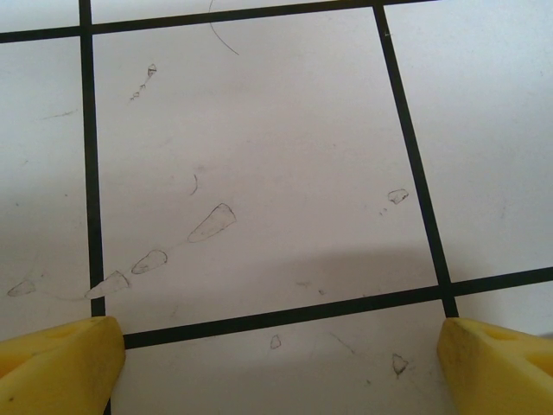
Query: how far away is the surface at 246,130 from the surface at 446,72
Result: About 71 mm.
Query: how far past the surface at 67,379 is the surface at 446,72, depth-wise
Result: About 43 mm.
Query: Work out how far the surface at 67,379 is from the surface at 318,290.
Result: About 64 mm.
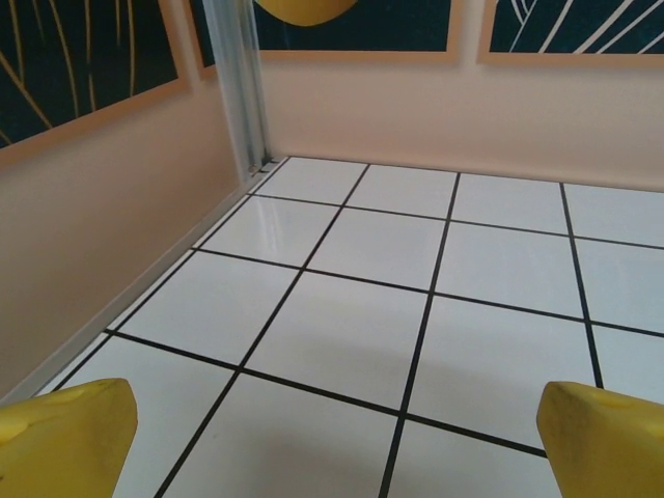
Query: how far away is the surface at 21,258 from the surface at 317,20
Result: About 366 mm.
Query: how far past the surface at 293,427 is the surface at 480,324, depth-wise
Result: About 51 mm.
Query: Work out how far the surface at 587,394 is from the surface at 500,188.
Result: About 363 mm.
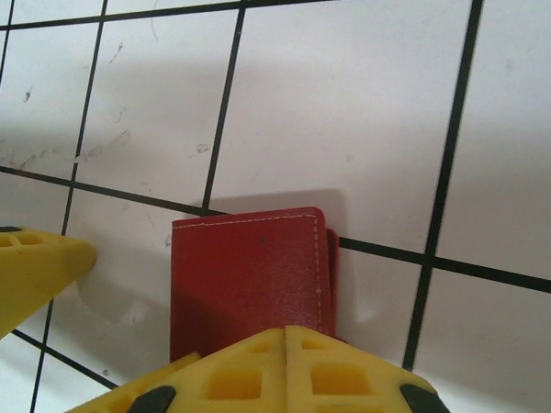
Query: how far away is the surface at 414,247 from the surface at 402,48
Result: About 75 mm.
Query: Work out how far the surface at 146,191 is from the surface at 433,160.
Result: About 138 mm.
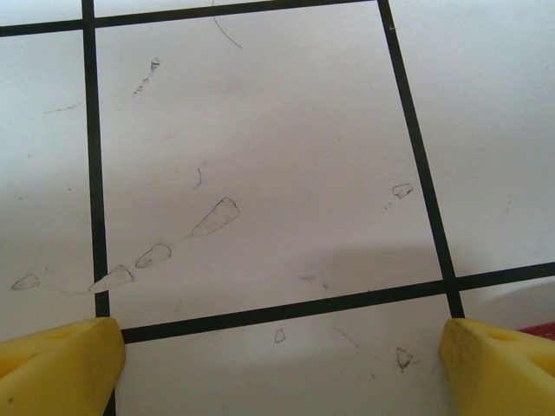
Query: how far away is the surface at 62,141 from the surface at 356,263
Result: About 96 mm.
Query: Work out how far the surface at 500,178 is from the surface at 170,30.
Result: About 117 mm.
